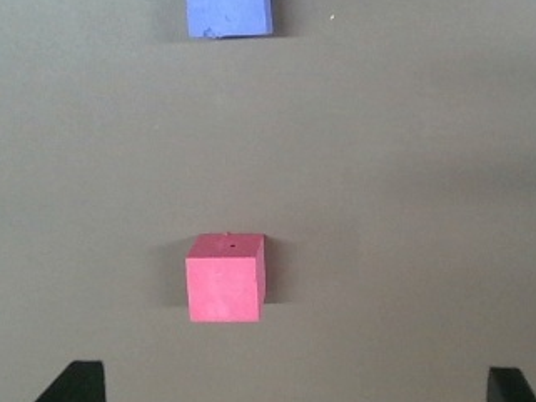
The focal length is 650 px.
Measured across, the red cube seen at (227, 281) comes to 0.068 meters.
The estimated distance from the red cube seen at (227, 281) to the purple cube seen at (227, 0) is 0.232 meters.
